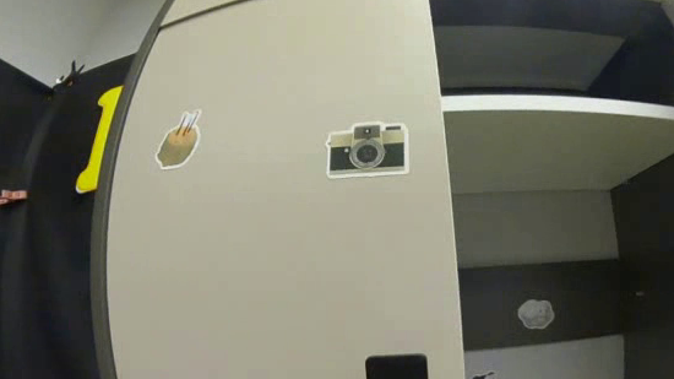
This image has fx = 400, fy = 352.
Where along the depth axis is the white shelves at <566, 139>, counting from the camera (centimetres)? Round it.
roughly 31 cm
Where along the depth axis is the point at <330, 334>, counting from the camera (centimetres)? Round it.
roughly 21 cm
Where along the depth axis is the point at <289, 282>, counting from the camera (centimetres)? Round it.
roughly 23 cm
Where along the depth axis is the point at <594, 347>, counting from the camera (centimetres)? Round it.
roughly 41 cm
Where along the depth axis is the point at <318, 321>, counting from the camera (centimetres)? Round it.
roughly 22 cm
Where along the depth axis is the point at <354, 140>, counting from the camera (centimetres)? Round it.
roughly 25 cm
